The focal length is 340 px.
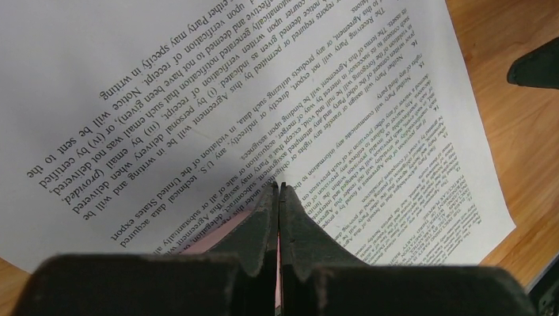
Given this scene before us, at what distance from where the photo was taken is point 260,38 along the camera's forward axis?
0.129m

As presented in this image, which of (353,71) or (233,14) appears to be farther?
(353,71)

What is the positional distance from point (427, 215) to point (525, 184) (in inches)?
4.75

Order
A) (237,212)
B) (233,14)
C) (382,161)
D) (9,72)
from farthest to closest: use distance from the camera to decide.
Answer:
1. (382,161)
2. (237,212)
3. (233,14)
4. (9,72)

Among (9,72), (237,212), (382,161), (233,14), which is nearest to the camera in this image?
(9,72)

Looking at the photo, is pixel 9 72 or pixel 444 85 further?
pixel 444 85

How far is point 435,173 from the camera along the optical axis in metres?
0.209

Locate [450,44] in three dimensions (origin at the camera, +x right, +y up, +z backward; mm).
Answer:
(93, 62, -183)

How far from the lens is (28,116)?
10.1 cm

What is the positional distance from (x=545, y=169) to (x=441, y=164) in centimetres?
14.8

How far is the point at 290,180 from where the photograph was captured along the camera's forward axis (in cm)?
15.6

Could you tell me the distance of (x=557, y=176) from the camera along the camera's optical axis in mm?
302

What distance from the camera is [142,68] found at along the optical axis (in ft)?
0.369

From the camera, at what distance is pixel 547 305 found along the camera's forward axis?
361 mm

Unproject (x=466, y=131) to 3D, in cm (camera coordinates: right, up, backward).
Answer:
(11.9, 1.7, -21.4)

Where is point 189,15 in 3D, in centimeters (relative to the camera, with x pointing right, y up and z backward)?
(-3.0, 4.8, -11.5)

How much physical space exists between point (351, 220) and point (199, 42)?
118mm

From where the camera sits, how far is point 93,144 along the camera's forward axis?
0.367ft

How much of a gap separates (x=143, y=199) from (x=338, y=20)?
0.107m

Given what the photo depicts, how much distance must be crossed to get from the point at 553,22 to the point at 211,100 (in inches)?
9.78

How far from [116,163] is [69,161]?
0.046 feet

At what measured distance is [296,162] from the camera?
0.155 metres

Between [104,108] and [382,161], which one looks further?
[382,161]
